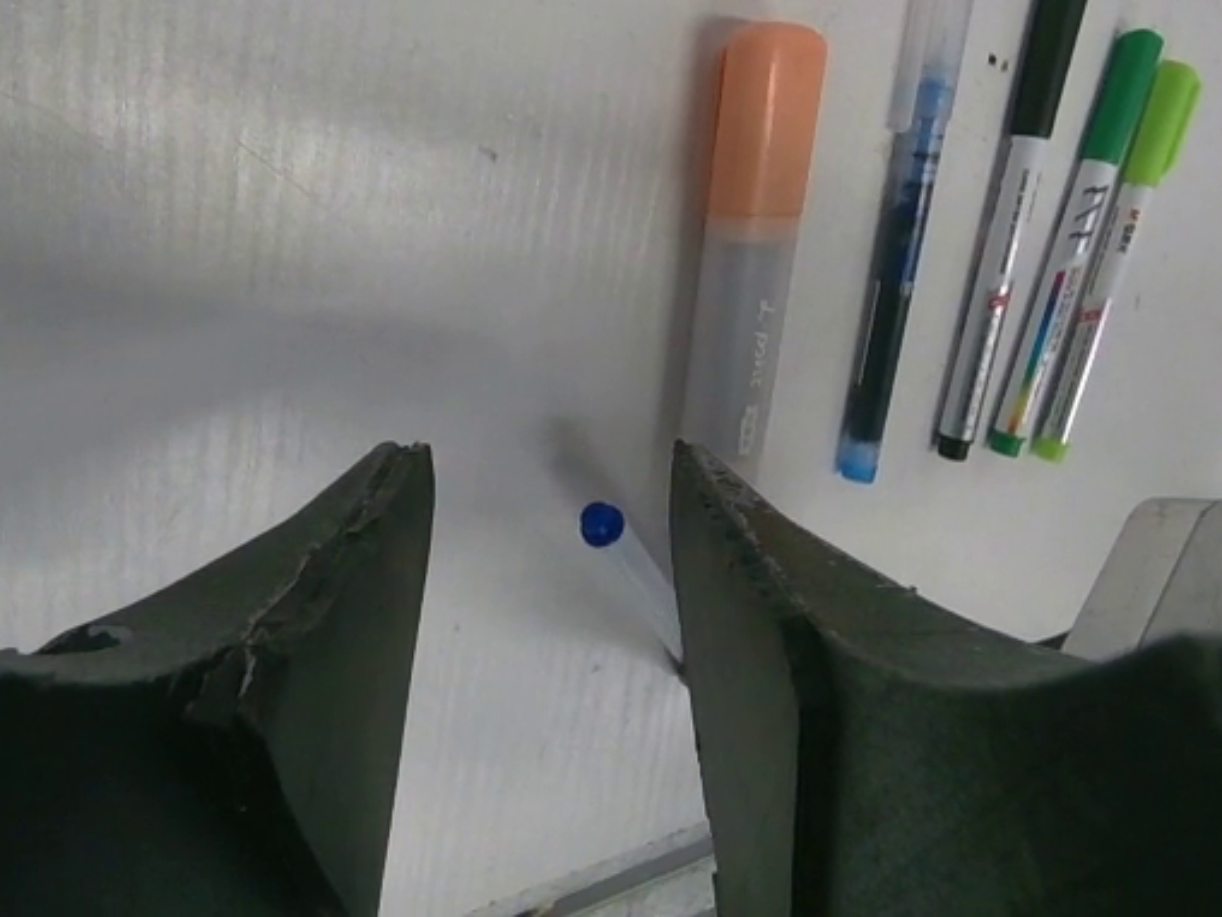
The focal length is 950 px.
Question: Is the orange cap seen at (773, 61) narrow enough to go between the gripper's fingers at their full opening of 0.3 inches? Answer in JSON.
Answer: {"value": false}

Question: What should the robot do to move the blue cap seen at (602, 521) to where the orange cap seen at (773, 61) is? Give the distances along the camera's left/right, up/down and forward/back. Give it in inches. Positive means left and up and forward. Answer in JSON.
Answer: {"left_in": -1.3, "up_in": 3.8, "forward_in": -0.7}

